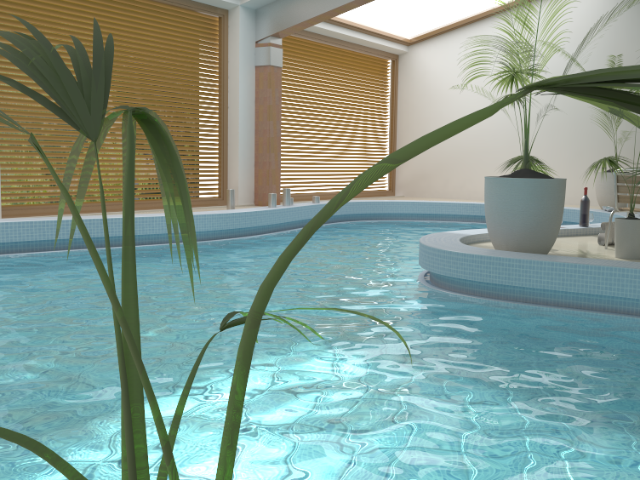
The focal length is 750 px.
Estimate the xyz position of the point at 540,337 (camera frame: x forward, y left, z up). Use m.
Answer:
(4.39, -1.30, -0.57)

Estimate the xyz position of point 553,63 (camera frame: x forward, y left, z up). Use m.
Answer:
(14.11, -4.43, 3.35)

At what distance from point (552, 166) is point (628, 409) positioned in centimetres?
1180

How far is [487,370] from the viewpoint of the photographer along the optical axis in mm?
3673

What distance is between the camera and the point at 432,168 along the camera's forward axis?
15743 mm

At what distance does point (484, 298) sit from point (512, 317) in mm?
664

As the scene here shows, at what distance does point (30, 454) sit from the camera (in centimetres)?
261

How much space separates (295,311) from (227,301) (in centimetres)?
59

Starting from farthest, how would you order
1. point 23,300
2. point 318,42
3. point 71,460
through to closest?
point 318,42, point 23,300, point 71,460

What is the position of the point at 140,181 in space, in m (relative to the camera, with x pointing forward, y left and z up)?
(10.82, 2.54, 0.83)

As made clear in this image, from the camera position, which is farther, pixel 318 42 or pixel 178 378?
pixel 318 42

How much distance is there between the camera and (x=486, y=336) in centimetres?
439

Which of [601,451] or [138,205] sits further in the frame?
[138,205]

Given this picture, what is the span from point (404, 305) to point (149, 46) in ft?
22.8

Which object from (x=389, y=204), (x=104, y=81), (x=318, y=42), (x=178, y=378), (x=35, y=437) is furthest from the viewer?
(x=318, y=42)

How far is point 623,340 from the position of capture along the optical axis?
4322mm

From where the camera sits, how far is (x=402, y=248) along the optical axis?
875cm

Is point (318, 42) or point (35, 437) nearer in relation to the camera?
point (35, 437)

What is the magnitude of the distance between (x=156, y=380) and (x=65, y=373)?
1.48ft

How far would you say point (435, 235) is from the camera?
6.96 m

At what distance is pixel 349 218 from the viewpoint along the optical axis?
12547mm

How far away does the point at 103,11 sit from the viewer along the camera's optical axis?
10081 mm

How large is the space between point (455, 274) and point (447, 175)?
10.1 m
